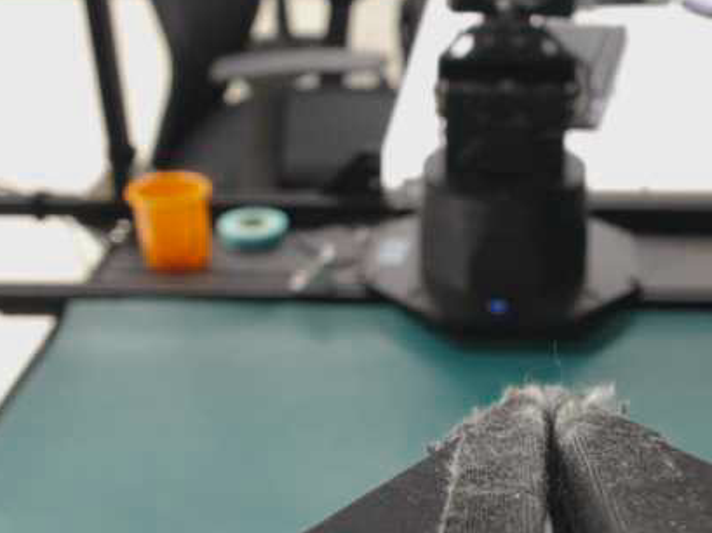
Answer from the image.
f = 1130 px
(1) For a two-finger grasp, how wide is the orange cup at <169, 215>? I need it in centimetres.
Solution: 5.6 centimetres
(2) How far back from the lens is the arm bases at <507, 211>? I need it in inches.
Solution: 29.2 inches
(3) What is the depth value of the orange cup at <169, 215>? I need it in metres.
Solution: 0.816 metres
